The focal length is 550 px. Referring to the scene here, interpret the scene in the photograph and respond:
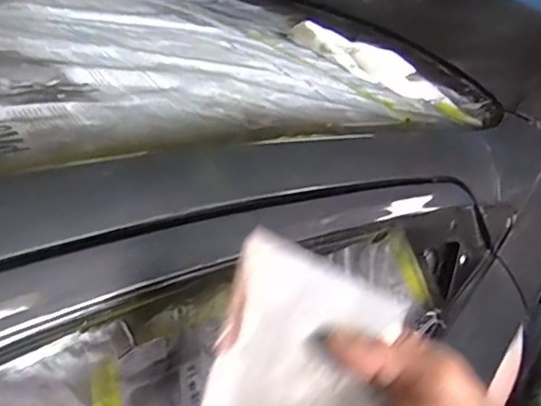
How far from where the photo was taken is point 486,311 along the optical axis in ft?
2.610

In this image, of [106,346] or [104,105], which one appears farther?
[104,105]

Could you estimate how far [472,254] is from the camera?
73.9 cm

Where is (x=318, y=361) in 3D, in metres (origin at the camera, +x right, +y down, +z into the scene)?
(0.028, 0.092, 0.314)

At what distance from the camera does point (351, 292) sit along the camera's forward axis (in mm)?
323

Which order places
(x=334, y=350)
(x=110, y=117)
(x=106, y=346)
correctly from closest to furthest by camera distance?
(x=334, y=350)
(x=106, y=346)
(x=110, y=117)

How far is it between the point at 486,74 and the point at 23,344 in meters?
0.958

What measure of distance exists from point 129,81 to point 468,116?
23.81 inches

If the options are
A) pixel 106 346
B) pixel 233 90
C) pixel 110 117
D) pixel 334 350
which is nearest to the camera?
pixel 334 350

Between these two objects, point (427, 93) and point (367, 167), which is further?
point (427, 93)

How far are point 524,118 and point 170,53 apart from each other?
655 millimetres

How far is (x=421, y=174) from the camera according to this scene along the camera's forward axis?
2.127 feet

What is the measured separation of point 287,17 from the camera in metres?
1.234

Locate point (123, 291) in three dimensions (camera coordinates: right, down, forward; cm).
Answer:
(-9.0, 5.6, 36.0)

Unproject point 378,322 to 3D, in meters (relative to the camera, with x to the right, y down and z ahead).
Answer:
(0.065, 0.071, 0.321)

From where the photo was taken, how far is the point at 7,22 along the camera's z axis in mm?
603

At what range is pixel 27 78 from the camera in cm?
47.7

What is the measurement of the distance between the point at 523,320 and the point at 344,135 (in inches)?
19.70

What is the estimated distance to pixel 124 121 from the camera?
45.6 centimetres

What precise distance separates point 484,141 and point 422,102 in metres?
0.129

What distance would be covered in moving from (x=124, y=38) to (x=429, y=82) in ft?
1.749

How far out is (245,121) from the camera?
53.0 cm

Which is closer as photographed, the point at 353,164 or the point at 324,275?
the point at 324,275
